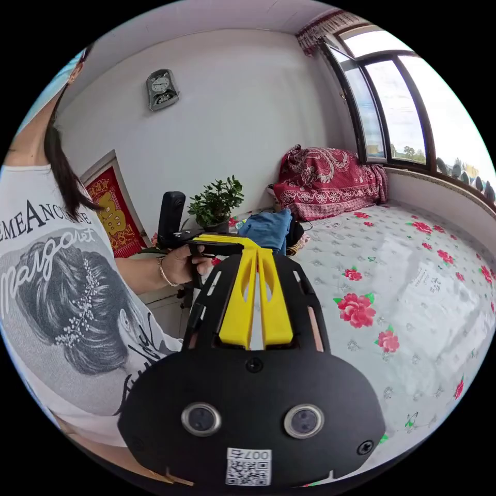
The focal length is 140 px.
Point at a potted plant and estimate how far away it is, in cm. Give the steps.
Position in the image: (211, 209)
Opposite edges: (198, 224), (242, 186)
Size in pixels = √((242 − 198)² + (224 − 186)²) = 58 px
Physical size ≈ 33.9 cm
Depth = focal length × physical size ÷ size in pixels = 140 × 33.9 ÷ 58 = 81.8 cm
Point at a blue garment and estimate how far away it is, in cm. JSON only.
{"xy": [267, 230], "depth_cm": 63.9}
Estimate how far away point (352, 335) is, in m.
0.293
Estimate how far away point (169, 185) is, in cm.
109.8
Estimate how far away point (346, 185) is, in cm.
91.5
